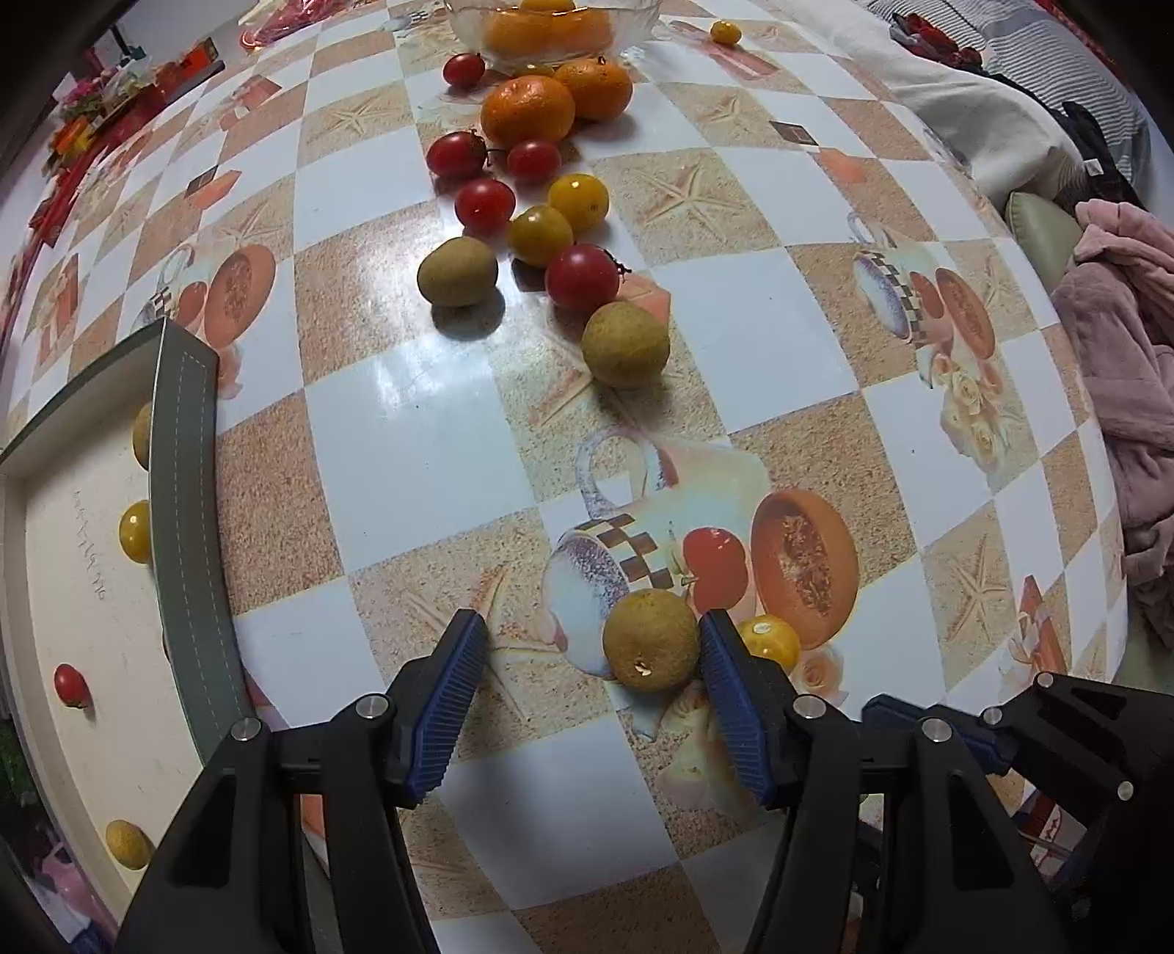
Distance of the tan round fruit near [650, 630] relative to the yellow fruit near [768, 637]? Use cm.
3.6 centimetres.
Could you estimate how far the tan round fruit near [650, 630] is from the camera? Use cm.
10.7 centimetres.
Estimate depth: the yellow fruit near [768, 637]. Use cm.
11.5 centimetres.
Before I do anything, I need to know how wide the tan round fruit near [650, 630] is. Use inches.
1.0 inches.
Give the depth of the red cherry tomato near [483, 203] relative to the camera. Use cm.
12.8 centimetres.
